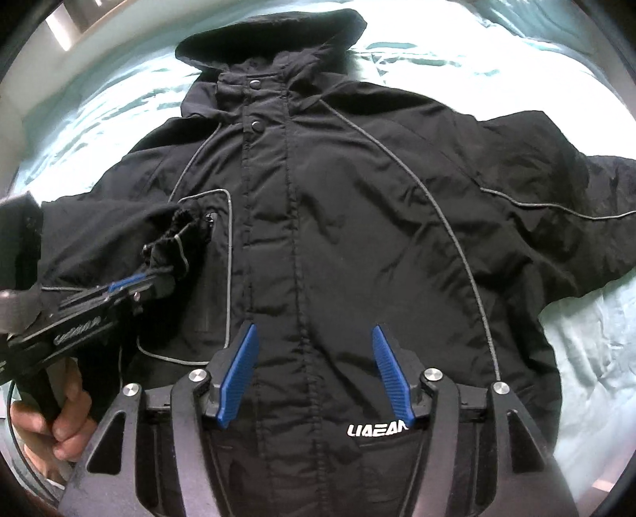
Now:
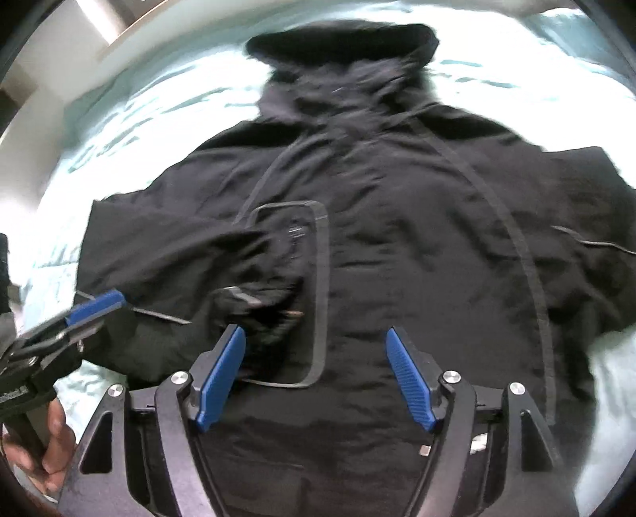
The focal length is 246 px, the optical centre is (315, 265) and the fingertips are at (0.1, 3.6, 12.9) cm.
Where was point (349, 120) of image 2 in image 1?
[262, 107]
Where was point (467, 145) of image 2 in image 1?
[382, 119]
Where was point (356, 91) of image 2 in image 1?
[272, 80]
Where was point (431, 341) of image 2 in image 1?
[344, 314]
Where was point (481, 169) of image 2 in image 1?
[396, 140]
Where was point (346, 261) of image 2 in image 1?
[251, 239]
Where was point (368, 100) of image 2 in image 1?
[283, 87]
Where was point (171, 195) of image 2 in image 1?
[109, 196]
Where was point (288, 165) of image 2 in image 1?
[205, 157]
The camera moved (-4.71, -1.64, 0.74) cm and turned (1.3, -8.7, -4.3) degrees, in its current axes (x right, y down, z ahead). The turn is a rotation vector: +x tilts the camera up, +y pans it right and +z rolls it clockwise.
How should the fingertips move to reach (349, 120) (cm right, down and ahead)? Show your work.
Same point in image 1: (262, 107)
Lens distortion: too large to triangulate
Depth ≈ 23.2 cm
Right of the camera ≈ 3.7 cm
Down from the camera ≈ -15.8 cm
From the fingertips = (right, down, depth) - fingertips = (3.7, -15.8, 23.2) - (0.1, 3.6, 12.9) = (3.6, -19.4, 10.3) cm
Would the fingertips close on that exact spot? no
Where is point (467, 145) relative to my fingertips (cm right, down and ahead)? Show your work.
Same point in image 1: (382, 119)
Lens distortion: too large to triangulate
Depth ≈ 20.6 cm
Right of the camera ≈ 16.5 cm
Down from the camera ≈ -13.1 cm
From the fingertips = (right, down, depth) - fingertips = (16.5, -13.1, 20.6) - (0.1, 3.6, 12.9) = (16.4, -16.7, 7.7) cm
Would the fingertips close on that exact spot? no
